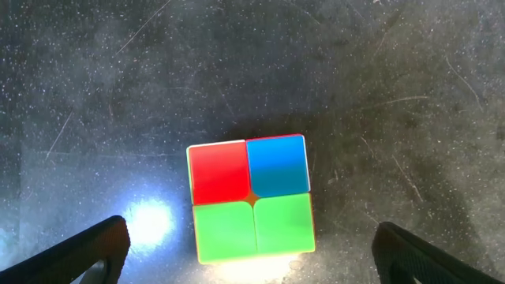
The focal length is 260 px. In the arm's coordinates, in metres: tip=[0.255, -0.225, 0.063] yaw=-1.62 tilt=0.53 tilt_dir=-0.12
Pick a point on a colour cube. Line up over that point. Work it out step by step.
Colour cube: at (249, 182)
Going straight down, the gripper lands at: (251, 217)
Error right in the picture ≈ -0.001 m
Error up in the picture ≈ 0.015 m
Picture right, in the arm's axes = (cos(yaw), sin(yaw)) = (cos(-1.62), sin(-1.62)) = (-0.049, -0.999)
Picture up, in the arm's axes = (-sin(yaw), cos(yaw)) = (0.999, -0.049)
Move = error right * picture right + error up * picture up = -0.001 * (-0.049, -0.999) + 0.015 * (0.999, -0.049) = (0.015, 0.000) m
Target = tip + move = (0.255, -0.225) + (0.015, 0.000) = (0.270, -0.225) m
Distance to move = sqrt(0.015^2 + 0.000^2) = 0.015 m
Lined up to begin with (within 0.02 m)? 0.015 < 0.02, so yes
